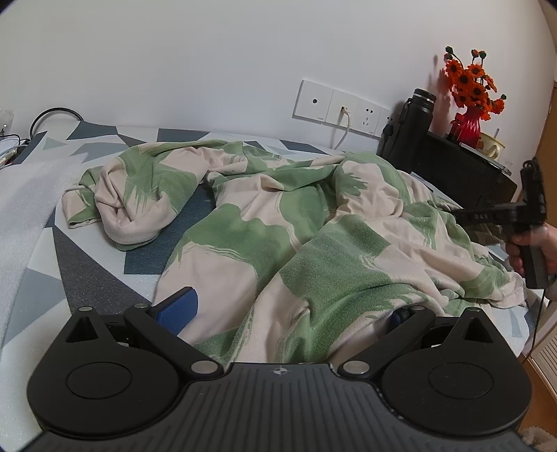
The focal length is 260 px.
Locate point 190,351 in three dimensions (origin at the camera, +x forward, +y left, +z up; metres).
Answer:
(0.069, 0.027, -0.037)

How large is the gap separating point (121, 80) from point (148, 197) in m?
0.387

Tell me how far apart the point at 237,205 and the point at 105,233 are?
0.119 m

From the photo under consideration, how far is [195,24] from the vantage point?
1.211 ft

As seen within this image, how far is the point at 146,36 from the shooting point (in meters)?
0.346

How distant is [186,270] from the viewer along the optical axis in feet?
0.526

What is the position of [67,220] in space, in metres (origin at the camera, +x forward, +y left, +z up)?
(0.164, 0.177, 0.007)

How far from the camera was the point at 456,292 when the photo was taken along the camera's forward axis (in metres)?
0.179

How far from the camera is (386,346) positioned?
0.070 meters

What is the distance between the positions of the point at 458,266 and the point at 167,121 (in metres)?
0.537

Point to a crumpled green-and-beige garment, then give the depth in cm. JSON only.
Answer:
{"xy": [279, 222], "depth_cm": 22.0}

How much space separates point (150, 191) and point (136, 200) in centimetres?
1.8

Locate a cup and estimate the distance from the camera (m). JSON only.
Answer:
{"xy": [491, 146], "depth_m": 0.529}

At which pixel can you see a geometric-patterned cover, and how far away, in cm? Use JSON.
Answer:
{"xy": [87, 264], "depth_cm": 14.7}

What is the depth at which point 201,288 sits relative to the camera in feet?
0.495

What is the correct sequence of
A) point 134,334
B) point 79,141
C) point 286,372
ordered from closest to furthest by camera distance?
point 286,372, point 134,334, point 79,141

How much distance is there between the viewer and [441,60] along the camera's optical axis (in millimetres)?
575

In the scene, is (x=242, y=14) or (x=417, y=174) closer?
(x=242, y=14)

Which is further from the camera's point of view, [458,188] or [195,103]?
[458,188]

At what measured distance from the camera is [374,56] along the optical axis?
524 millimetres

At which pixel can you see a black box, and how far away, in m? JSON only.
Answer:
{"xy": [463, 167], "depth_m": 0.559}
